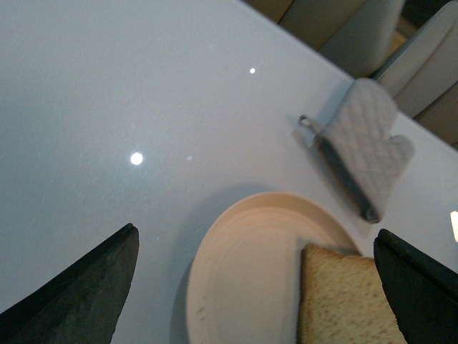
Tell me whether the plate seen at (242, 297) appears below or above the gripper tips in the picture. The plate seen at (242, 297) appears below the gripper tips in the picture.
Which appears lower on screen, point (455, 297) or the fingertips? Point (455, 297) is lower in the image.
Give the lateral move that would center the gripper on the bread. 4.1 in to the right.
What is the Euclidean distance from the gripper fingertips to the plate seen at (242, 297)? Estimated at 7.6 in.
